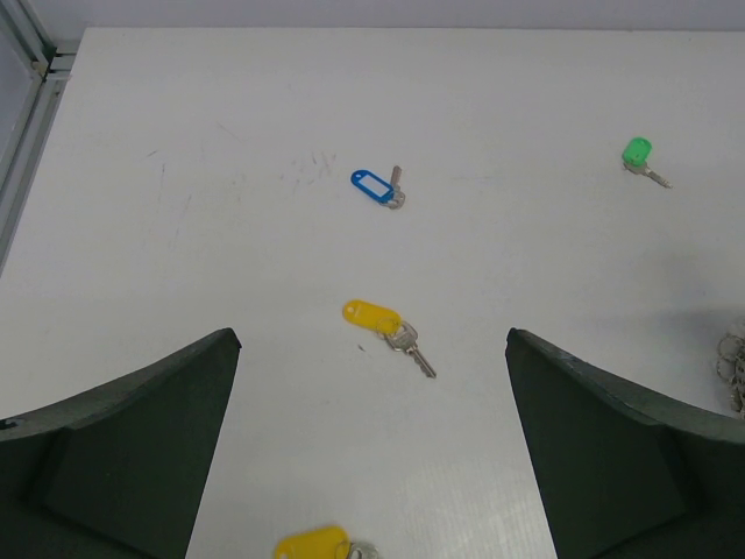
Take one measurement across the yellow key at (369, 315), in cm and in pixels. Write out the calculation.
Actual size ≈ 4.8 cm
Endpoints: (344, 307), (400, 326)
Size in the image = √((400 − 344)² + (326 − 307)²) = 59 px
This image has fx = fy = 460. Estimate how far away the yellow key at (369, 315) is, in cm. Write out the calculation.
Depth = focal length × actual size / size in the image = 460 × 4.8 / 59 = 37.4 cm
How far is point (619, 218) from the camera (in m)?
0.45
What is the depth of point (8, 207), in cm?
42.0
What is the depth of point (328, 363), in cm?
35.5
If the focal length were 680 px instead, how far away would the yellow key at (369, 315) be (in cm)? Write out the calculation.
Depth = focal length × actual size / size in the image = 680 × 4.8 / 59 = 55.3 cm
